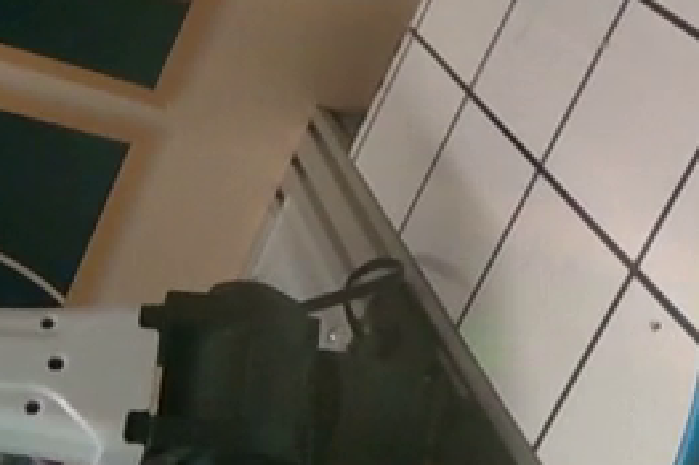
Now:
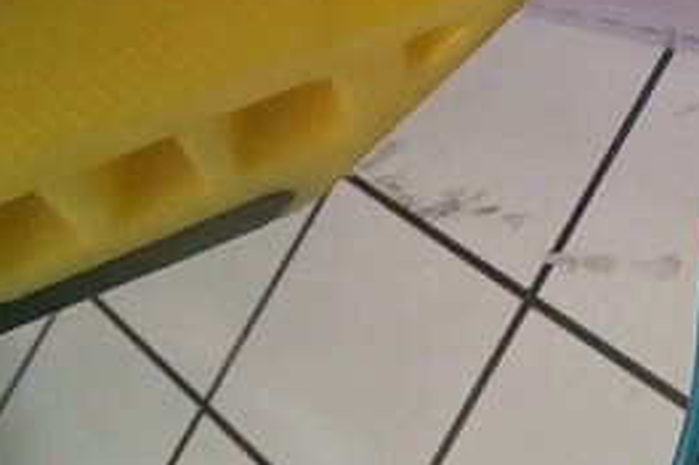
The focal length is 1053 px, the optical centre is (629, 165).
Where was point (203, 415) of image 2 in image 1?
[633, 277]
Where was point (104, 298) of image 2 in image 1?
[561, 183]
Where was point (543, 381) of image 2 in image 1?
out of view
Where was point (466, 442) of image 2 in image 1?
out of view
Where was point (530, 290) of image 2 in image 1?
out of view
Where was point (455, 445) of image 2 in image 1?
out of view
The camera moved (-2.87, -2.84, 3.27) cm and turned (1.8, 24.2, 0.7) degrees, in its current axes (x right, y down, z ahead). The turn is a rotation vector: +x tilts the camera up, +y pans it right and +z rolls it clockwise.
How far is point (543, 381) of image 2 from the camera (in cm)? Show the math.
In image 1: out of view, so can't triangulate
Estimated depth ≈ 32.5 cm
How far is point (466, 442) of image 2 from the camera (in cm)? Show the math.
In image 1: out of view, so can't triangulate
Estimated depth ≈ 33.1 cm
